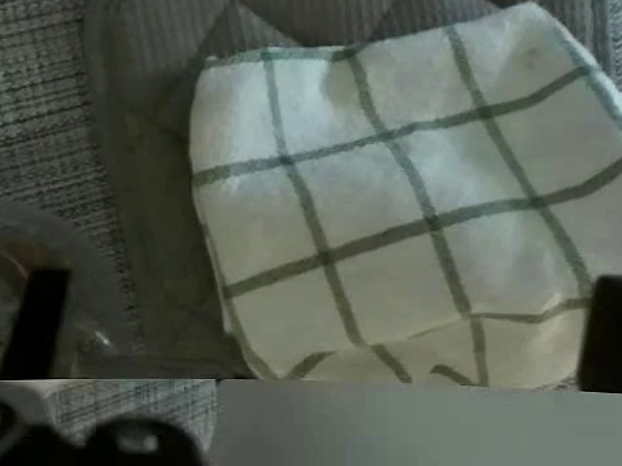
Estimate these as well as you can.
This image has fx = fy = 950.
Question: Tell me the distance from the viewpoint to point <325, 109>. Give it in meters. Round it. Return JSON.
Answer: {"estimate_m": 0.34}

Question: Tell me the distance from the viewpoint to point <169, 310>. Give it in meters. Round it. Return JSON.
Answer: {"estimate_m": 0.35}

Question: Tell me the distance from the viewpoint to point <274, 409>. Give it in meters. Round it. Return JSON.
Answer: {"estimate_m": 0.38}

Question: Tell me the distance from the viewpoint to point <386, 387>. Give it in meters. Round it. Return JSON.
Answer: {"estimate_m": 0.34}

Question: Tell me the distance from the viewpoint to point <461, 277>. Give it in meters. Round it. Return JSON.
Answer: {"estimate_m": 0.31}

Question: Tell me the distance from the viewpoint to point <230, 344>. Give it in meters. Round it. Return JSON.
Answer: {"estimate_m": 0.36}

